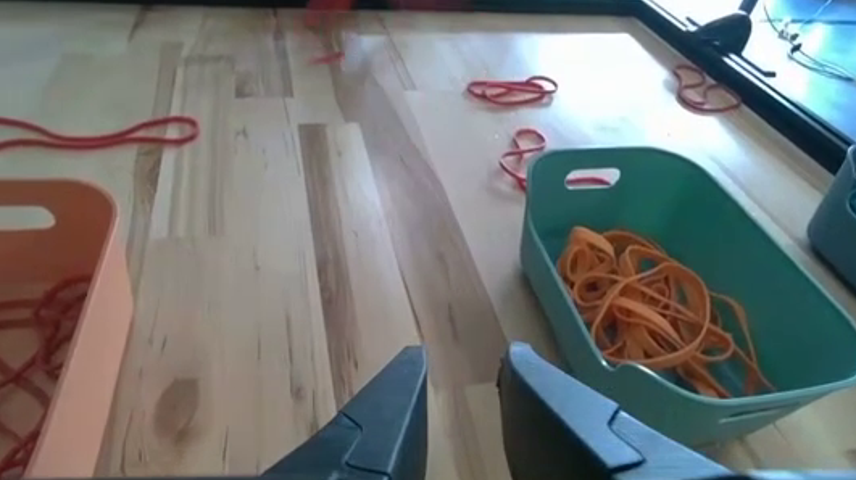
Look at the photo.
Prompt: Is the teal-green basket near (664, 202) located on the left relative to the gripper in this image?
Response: No

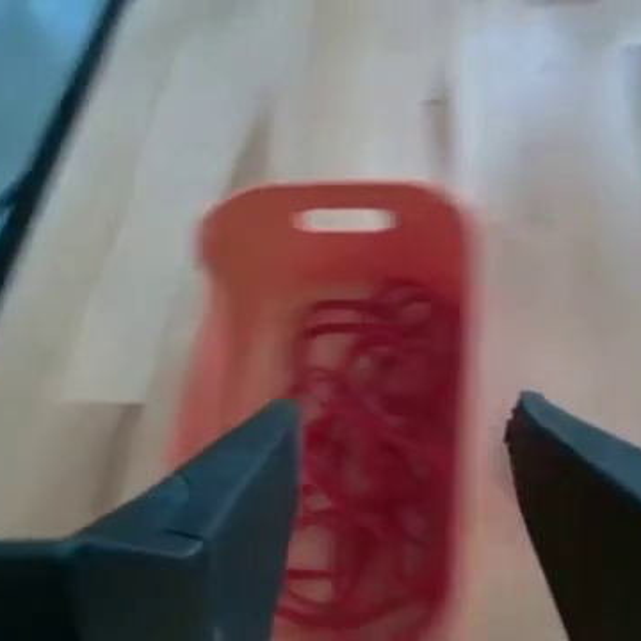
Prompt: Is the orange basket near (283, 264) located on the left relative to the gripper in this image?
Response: Yes

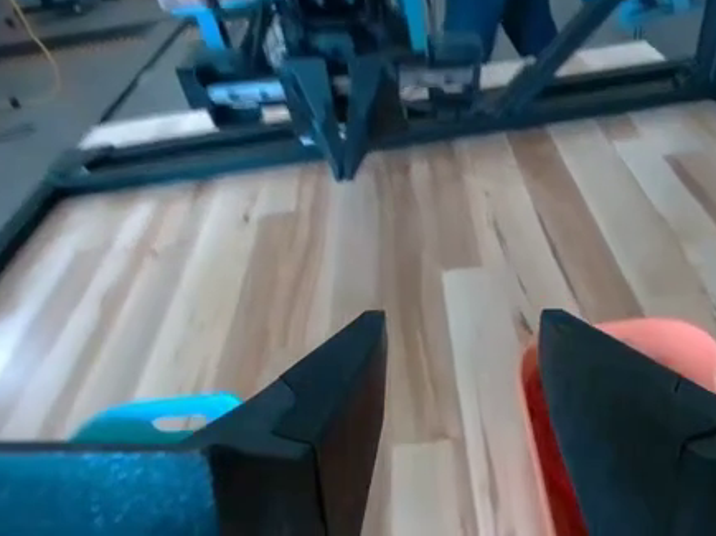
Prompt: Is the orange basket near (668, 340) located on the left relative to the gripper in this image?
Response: No

